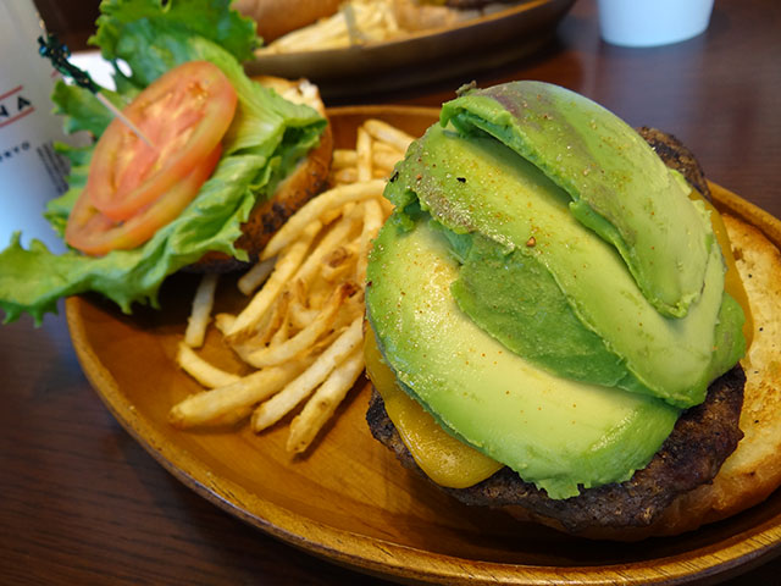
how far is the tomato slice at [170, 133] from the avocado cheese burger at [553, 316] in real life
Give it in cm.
19.1

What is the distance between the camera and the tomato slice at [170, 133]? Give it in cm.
32.7

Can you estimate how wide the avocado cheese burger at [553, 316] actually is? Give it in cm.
10.9

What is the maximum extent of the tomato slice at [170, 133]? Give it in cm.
7.0

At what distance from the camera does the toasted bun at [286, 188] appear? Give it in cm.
33.2

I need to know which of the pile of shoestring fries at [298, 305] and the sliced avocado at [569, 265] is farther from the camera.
pile of shoestring fries

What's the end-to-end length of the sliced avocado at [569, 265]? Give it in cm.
8.7

